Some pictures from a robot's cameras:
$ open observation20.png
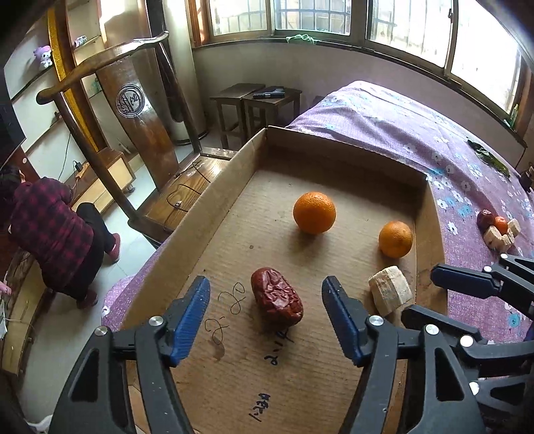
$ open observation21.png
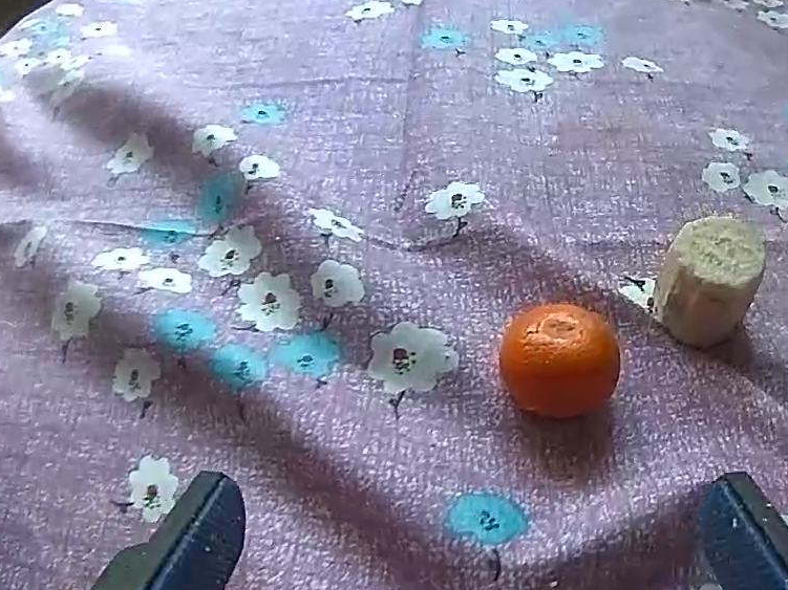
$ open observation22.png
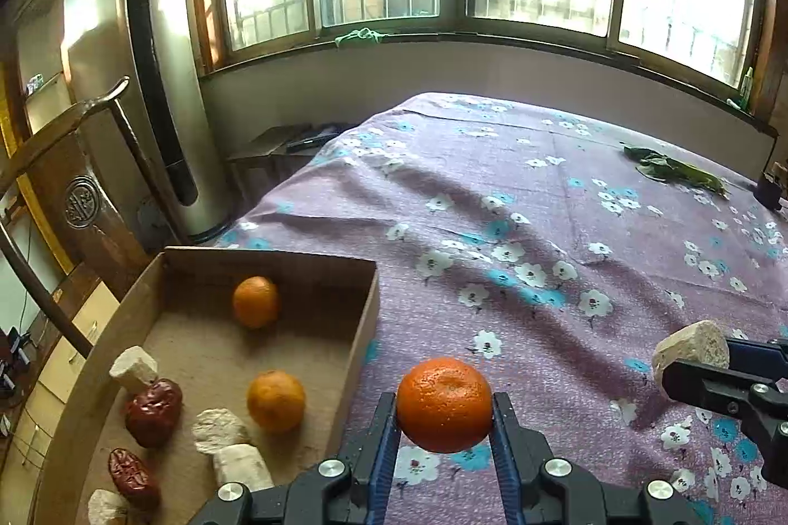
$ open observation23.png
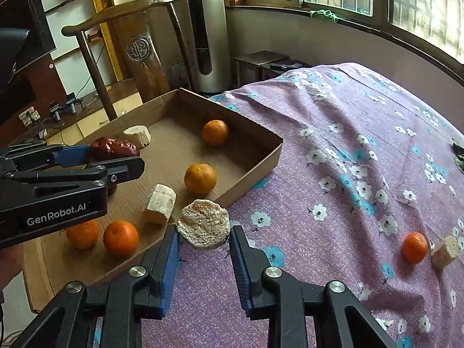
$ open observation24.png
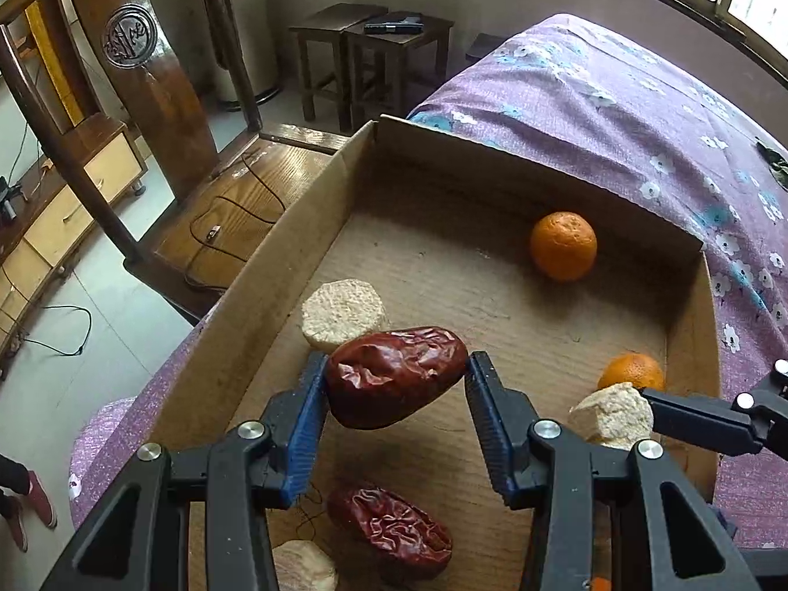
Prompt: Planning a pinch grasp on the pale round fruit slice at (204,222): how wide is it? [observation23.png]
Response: 2.9cm

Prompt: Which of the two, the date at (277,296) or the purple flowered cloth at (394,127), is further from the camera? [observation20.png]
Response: The purple flowered cloth

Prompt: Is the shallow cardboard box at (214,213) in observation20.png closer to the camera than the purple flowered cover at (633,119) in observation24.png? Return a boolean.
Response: True

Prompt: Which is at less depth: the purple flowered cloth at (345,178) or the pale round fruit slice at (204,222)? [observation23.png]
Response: The pale round fruit slice

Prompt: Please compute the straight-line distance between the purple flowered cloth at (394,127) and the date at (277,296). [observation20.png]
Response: 38.8cm

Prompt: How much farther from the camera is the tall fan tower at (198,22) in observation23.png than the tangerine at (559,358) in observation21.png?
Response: 129.1cm

